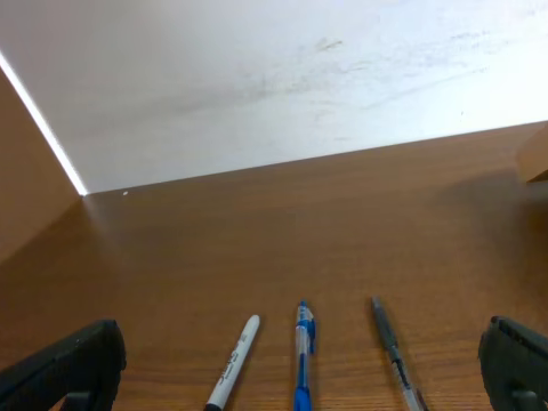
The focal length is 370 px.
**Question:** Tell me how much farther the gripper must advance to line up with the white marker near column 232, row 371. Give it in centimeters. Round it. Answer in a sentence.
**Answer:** The approach-axis offset between the TCP and the white marker near column 232, row 371 is 13 centimeters.

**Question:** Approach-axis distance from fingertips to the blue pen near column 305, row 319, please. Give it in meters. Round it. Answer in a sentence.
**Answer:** The fingertips would draw level with the blue pen near column 305, row 319 after a forward move of 0.17 meters.

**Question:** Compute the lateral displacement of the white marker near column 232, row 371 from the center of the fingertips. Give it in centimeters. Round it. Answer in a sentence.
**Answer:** To line the gripper up with the white marker near column 232, row 371, it needs to move 6 centimeters left.

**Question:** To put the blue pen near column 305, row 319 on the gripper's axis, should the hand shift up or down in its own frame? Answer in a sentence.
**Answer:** In the tool frame, the vertical direction toward the blue pen near column 305, row 319 is down.

